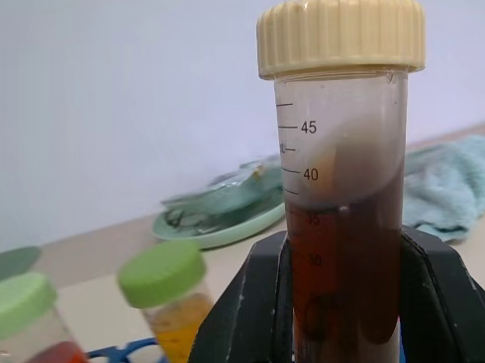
Input: Would moving the cream cap @ 342,30 a bit to the left, as the camera sees it, bring it sideways closer to the green cap @ 160,275?
Output: Yes.
Input: If the green cap @ 160,275 is dragged toward the cream cap @ 342,30, which side of the green cap @ 160,275 leads, right or left?
Output: Right.
Input: Does the green cap @ 160,275 fail to be farther from the lens than the cream cap @ 342,30?
Output: No.
